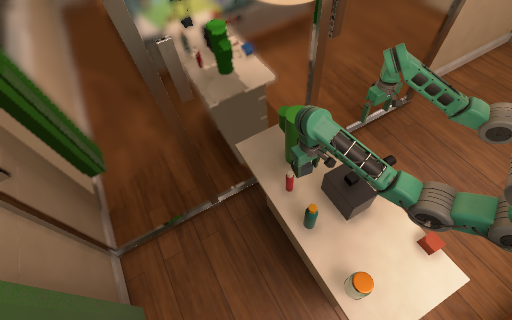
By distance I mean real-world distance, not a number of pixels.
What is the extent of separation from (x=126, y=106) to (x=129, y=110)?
2.4cm

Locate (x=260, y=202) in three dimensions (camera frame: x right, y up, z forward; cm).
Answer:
(3.5, -33.0, 204.8)

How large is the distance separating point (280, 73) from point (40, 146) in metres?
1.12

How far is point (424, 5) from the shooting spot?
158.4 cm

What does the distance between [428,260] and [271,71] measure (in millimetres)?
1071

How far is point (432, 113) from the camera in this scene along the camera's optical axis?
2.38m

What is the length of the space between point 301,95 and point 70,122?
3.914 feet

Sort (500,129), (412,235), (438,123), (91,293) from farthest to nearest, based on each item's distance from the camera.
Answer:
(438,123)
(91,293)
(412,235)
(500,129)

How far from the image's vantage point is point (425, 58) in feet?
6.76

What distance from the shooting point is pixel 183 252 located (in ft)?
6.18

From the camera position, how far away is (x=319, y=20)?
1246mm

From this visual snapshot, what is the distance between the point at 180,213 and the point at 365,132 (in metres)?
1.69

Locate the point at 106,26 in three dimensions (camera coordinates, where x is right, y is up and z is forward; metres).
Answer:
(-0.485, 0.433, 0.857)

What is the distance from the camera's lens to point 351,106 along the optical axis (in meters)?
2.03

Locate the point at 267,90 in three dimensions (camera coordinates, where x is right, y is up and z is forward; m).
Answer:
(0.063, 0.380, 1.444)

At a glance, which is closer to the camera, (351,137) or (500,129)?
(351,137)

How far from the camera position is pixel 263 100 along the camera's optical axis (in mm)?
1487

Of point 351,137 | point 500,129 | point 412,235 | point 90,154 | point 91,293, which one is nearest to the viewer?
point 351,137

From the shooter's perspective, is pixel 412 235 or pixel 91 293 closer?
pixel 412 235

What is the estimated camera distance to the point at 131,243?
1.89m

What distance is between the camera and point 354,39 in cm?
149.4

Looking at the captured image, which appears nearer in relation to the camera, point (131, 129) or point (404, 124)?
point (131, 129)

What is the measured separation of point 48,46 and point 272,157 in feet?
3.06
